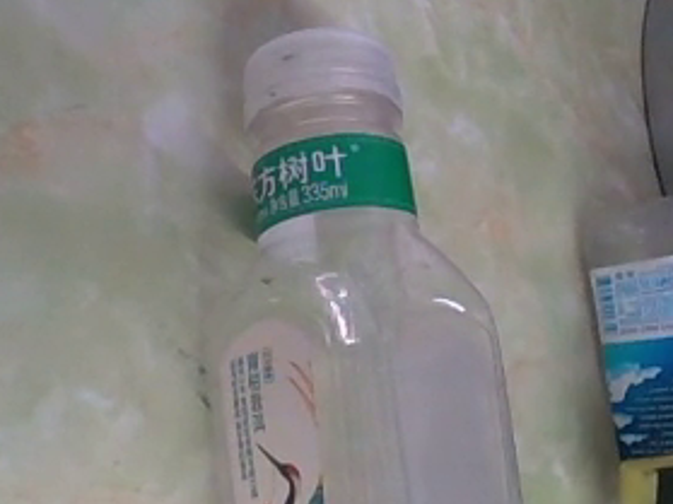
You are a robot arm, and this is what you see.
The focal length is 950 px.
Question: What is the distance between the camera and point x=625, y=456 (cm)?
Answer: 34.3

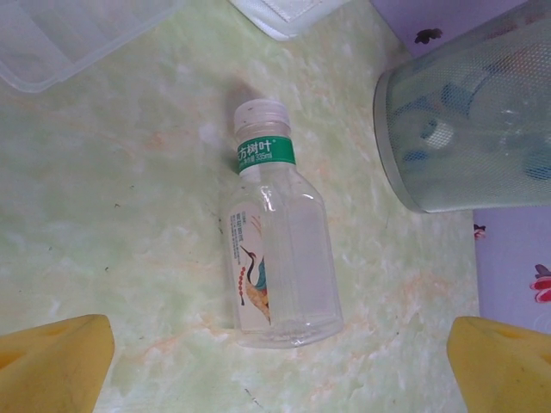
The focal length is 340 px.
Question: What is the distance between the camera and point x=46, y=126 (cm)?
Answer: 16.8

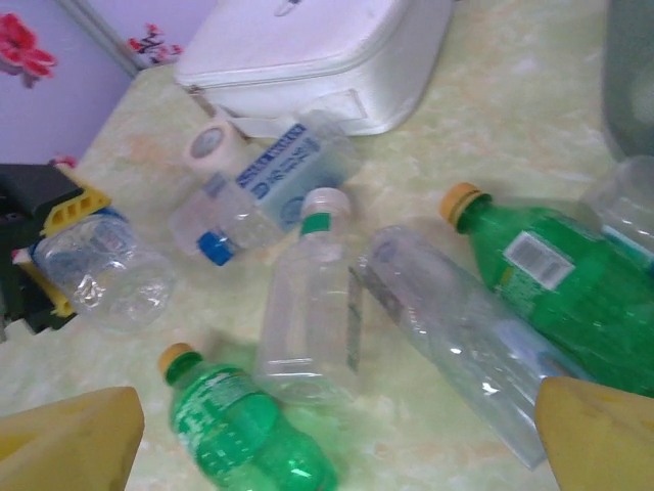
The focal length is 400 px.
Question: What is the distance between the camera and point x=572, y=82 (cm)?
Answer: 32.1

